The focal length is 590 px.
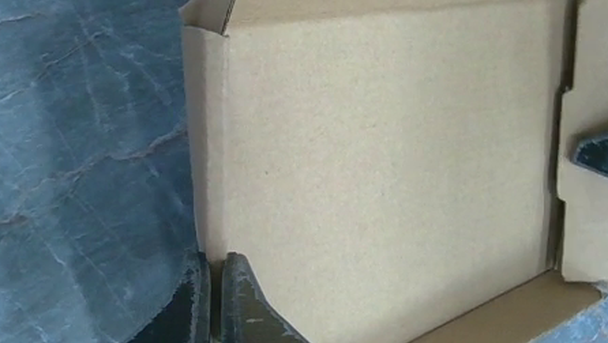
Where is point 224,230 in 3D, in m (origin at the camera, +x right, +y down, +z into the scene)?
(-0.019, 0.014, 0.139)

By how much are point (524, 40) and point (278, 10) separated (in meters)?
0.126

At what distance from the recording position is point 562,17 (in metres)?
0.257

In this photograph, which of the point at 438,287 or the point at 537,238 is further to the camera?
the point at 537,238

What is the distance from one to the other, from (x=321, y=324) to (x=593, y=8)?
16.9 centimetres

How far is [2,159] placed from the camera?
175mm

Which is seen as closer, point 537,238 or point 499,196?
point 499,196

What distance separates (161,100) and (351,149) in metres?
0.067

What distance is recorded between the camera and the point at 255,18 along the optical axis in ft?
0.506

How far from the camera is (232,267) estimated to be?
128 mm

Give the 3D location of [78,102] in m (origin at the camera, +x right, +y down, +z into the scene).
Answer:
(-0.074, -0.023, 0.186)

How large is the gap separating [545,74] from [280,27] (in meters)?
0.143

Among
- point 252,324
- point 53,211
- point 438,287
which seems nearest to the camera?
point 252,324

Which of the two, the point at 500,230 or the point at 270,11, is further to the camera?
the point at 500,230

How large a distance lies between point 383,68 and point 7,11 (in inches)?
4.70

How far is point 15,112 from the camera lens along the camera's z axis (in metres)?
0.176

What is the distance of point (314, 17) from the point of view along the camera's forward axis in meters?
0.168

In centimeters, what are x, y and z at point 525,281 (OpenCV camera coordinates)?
(10.0, 5.1, 28.4)

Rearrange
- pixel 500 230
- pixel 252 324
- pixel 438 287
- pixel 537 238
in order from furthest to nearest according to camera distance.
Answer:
pixel 537 238
pixel 500 230
pixel 438 287
pixel 252 324

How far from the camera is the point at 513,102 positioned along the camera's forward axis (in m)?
0.247

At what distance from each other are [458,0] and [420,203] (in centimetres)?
7.1

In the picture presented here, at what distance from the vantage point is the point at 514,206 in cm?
26.5

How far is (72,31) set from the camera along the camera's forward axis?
185 millimetres
